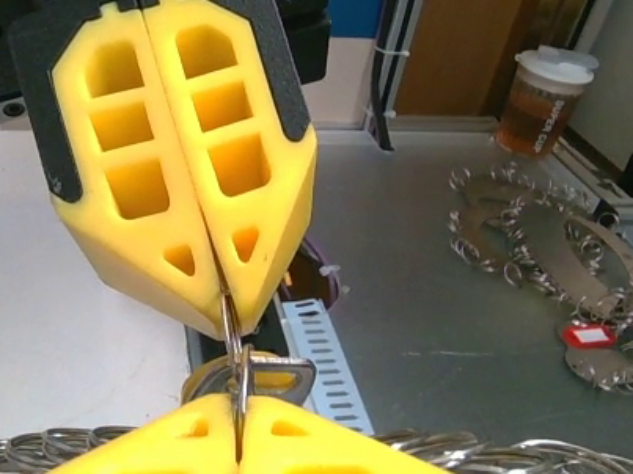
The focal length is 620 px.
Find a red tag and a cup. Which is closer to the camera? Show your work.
Red tag: at (581, 335), depth ~ 56.0 cm
Cup: at (553, 76), depth ~ 77.0 cm
Comparison: 56.0 < 77.0
Answer: red tag
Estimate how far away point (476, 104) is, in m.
1.122
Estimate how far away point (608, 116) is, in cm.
247.4
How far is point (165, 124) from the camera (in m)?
0.114
